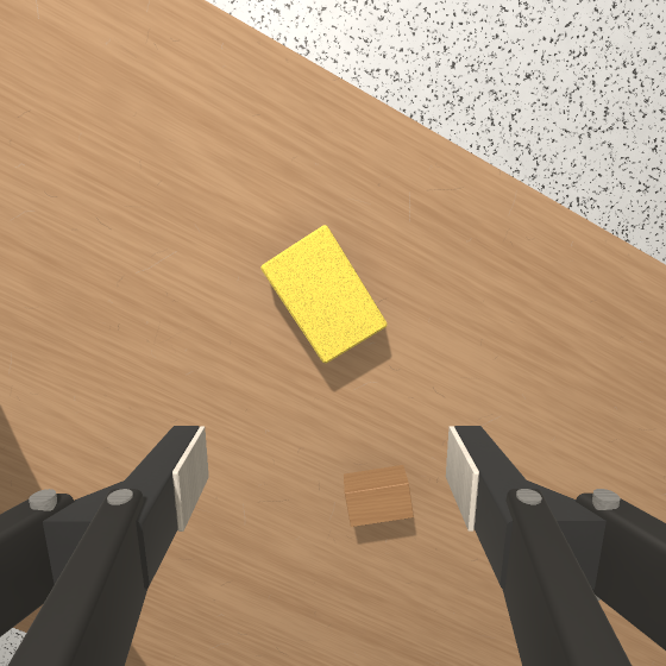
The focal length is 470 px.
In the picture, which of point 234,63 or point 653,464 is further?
point 653,464

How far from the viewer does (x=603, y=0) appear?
3.767 feet

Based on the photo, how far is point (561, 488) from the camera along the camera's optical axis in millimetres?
465

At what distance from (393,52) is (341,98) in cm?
95.2

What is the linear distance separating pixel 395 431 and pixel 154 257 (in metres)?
0.274

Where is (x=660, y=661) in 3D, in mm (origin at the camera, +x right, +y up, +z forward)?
(361, -362, 514)

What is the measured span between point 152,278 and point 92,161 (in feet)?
0.353

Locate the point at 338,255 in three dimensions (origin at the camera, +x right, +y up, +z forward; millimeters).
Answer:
(4, 63, 379)

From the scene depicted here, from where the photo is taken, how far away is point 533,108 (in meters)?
1.204

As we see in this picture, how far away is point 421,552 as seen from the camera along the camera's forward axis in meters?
0.481

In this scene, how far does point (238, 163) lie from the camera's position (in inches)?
15.50

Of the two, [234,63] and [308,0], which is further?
[308,0]

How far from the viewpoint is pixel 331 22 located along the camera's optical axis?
3.793 feet

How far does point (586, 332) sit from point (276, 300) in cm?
28.6

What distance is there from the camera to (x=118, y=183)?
1.302 feet

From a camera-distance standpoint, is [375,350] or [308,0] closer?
[375,350]

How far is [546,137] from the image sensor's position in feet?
4.001
